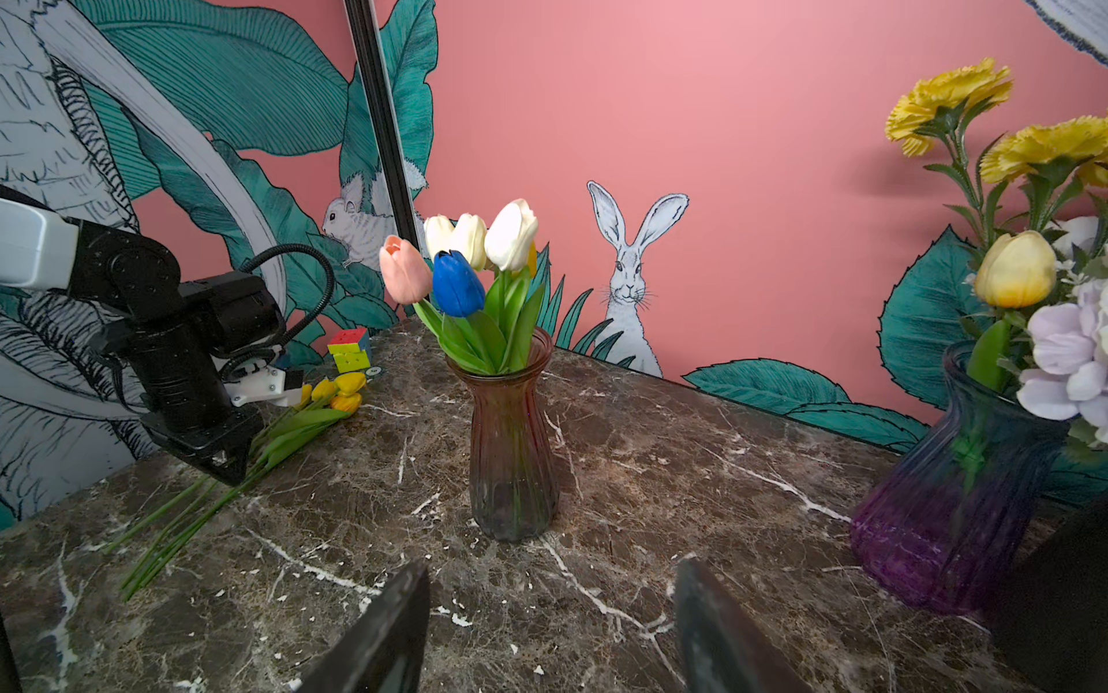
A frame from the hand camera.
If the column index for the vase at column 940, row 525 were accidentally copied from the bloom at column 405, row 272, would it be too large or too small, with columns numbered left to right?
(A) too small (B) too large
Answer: A
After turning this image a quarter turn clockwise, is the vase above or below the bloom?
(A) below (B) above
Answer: A
